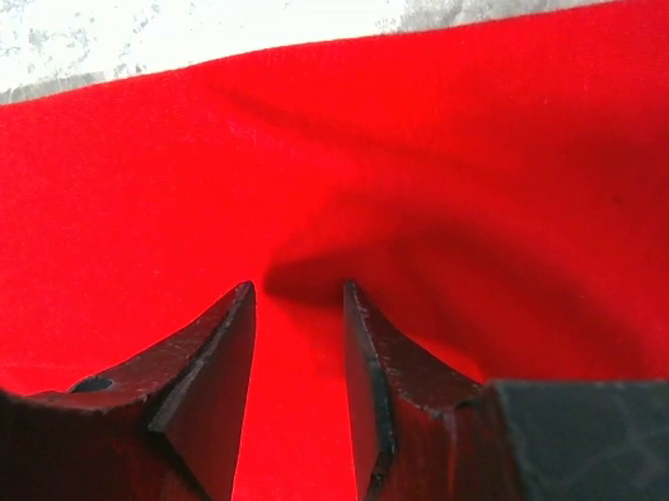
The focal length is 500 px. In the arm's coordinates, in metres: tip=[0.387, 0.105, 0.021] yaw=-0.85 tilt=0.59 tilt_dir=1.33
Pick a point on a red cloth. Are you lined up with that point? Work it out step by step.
Red cloth: pixel (504, 176)
Where the gripper would land: (302, 290)
Offset right in the image: about 0.053 m
Offset up in the image: about 0.041 m
Image right, in the arm's axes = (cos(yaw), sin(yaw)) = (cos(-0.85), sin(-0.85)) = (0.660, -0.751)
Image up, in the arm's axes = (-sin(yaw), cos(yaw)) = (0.751, 0.660)
Move = offset right * image right + offset up * image up = 0.053 * (0.660, -0.751) + 0.041 * (0.751, 0.660) = (0.066, -0.013) m
Goal = tip + move = (0.387, 0.105) + (0.066, -0.013) = (0.453, 0.092) m
Distance to move = sqrt(0.066^2 + (-0.013)^2) = 0.067 m
Lined up (within 0.02 m)? 0.067 >= 0.02, so no
